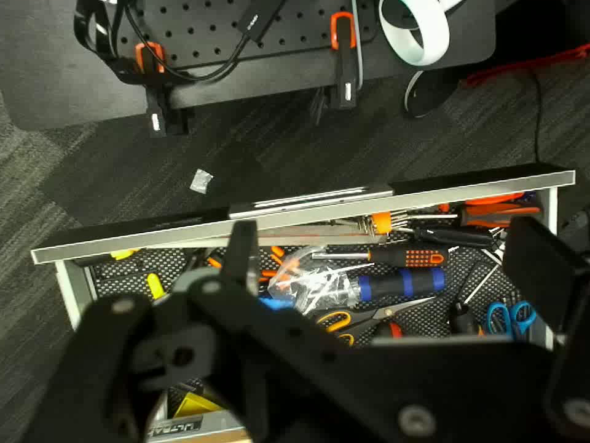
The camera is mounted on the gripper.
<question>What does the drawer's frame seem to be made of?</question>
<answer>It seems to be made of metal.</answer>
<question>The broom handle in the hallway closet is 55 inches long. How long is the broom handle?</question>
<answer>55 inches</answer>
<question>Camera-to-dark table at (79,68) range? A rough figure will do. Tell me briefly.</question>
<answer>It's about 60 centimetres away.</answer>
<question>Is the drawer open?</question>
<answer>Yes, it is.</answer>
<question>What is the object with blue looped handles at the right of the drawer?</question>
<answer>It is a pair of scissors.</answer>
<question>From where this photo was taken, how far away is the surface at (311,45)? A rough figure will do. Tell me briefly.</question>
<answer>Estimated at 57 centimetres.</answer>
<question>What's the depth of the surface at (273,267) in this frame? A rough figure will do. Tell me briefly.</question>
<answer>Depth: 66 centimetres.</answer>
